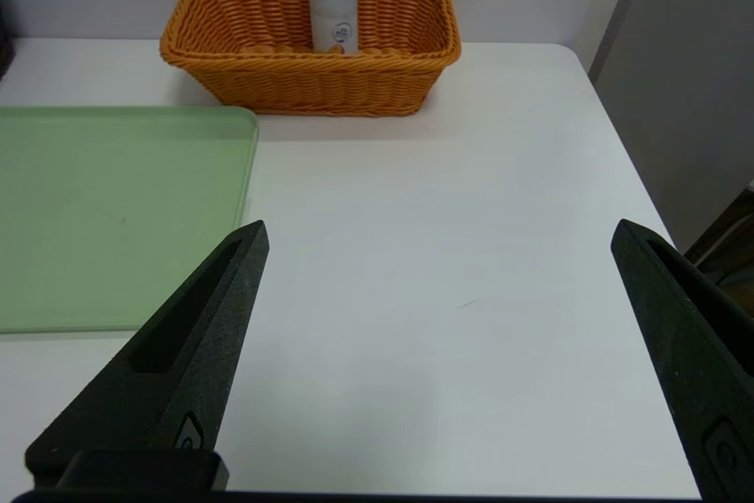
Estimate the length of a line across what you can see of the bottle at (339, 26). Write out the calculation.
True size ≈ 4.8 cm
Edges: (312, 27), (358, 26)
Size in pixels = sqrt((358 - 312)^2 + (27 - 26)^2) = 46 px
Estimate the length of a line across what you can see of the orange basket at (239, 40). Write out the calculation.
True size ≈ 27.5 cm
Edges: (163, 58), (457, 58)
Size in pixels = 457 - 163 = 294 px
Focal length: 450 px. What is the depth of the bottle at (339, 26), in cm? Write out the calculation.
Distance = focal length * true size / size in pixels = 450 * 4.8 / 46 = 47.0 cm
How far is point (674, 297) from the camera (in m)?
0.089
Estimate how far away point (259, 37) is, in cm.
57.1
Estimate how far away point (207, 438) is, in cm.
8.2
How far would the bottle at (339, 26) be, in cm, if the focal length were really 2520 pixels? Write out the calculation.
Distance = focal length * true size / size in pixels = 2520 * 4.8 / 46 = 263.0 cm
